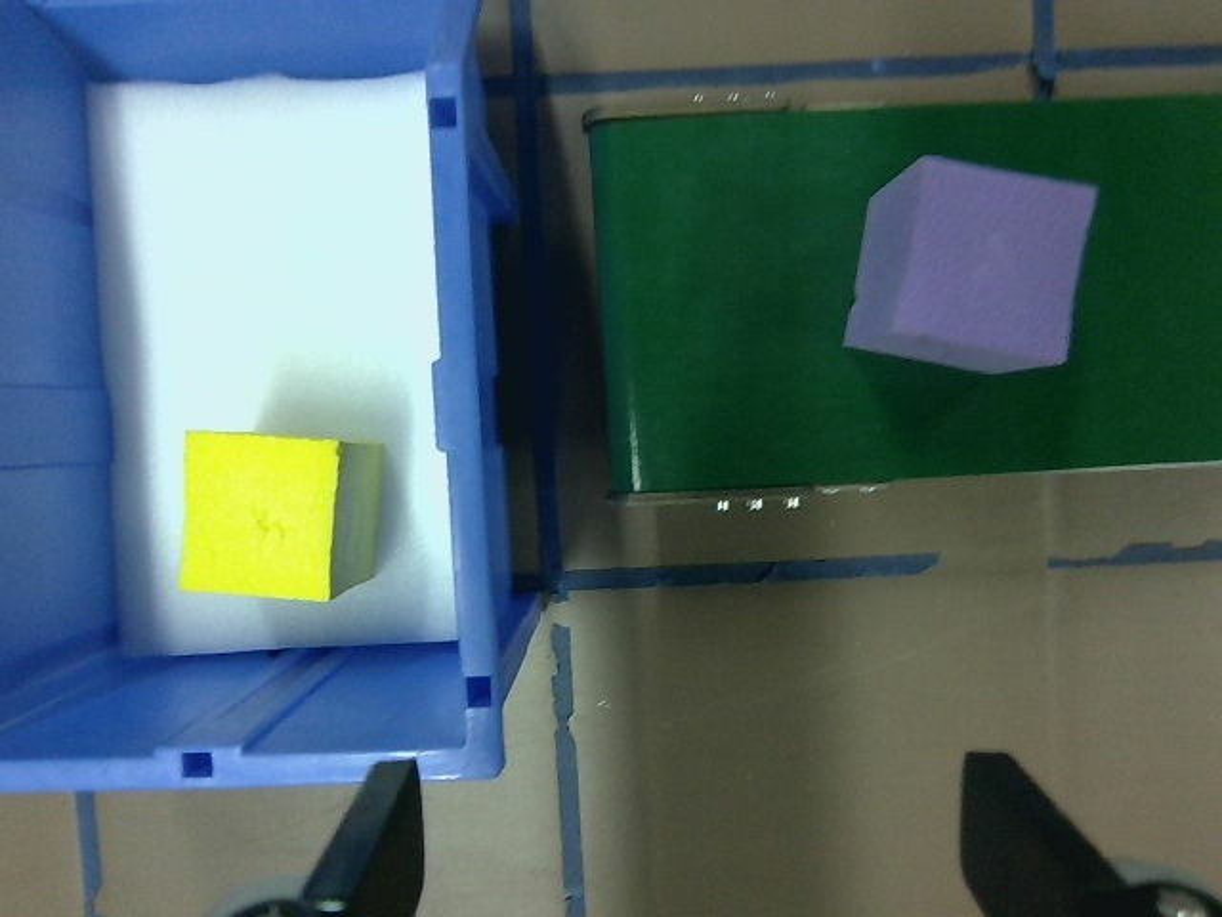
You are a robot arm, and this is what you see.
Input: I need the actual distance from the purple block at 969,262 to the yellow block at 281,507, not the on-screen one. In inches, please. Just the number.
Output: 10.6
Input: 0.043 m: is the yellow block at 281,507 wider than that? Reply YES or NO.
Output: YES.
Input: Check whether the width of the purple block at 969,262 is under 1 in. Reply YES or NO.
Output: NO.
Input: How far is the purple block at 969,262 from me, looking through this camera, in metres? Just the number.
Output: 0.306
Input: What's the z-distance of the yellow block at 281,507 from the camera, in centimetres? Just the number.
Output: 34.2
